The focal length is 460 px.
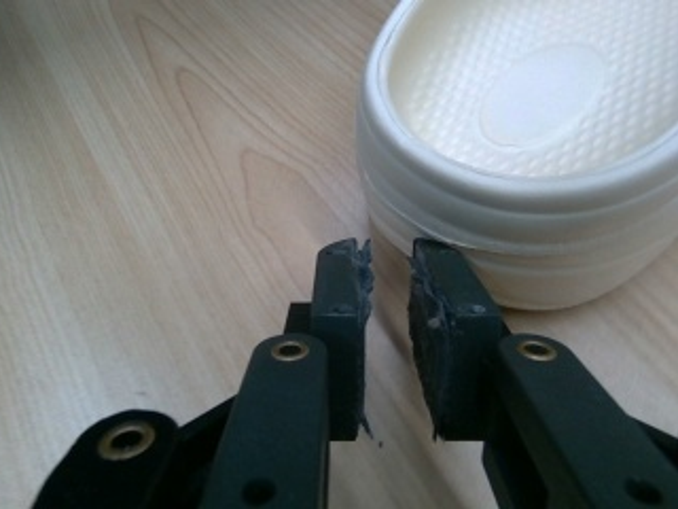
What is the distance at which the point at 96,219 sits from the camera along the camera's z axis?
0.159 metres

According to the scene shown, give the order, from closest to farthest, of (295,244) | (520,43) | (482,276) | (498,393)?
(498,393) < (482,276) < (520,43) < (295,244)

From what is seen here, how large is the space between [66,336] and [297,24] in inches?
5.90

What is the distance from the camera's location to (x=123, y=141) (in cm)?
17.6

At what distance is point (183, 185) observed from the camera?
0.161m

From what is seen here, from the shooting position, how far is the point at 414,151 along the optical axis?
9.2 centimetres

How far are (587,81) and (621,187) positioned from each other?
3.8 cm

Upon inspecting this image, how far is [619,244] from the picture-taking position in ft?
0.353

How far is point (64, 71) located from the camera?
8.01 inches

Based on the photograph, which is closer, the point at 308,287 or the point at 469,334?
the point at 469,334

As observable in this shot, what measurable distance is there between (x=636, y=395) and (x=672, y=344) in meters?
0.017

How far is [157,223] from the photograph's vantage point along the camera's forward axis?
154 millimetres

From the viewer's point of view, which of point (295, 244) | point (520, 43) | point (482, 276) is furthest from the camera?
point (295, 244)

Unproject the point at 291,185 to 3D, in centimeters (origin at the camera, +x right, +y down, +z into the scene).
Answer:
(-1.6, -2.3, 15.4)

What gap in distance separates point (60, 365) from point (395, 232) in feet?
0.341

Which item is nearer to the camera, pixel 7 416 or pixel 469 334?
pixel 469 334

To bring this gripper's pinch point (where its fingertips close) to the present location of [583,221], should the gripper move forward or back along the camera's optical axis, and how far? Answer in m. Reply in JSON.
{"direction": "back", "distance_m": 0.027}

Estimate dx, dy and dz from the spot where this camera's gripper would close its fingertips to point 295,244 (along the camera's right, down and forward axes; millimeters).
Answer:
(-24, -11, 30)

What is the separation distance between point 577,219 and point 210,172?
120mm

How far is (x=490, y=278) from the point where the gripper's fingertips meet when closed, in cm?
2.6

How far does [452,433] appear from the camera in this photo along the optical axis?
78mm

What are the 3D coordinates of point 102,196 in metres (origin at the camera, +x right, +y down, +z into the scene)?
(-0.083, -0.021, 0.163)

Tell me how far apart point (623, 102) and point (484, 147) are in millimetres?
30

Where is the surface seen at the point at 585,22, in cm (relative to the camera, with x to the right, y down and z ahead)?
(6.3, -5.9, 11.6)

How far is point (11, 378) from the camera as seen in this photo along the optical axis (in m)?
0.134

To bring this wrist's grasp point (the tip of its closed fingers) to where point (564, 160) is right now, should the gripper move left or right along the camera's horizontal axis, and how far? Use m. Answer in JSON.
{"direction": "right", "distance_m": 0.037}

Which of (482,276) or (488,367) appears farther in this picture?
(482,276)
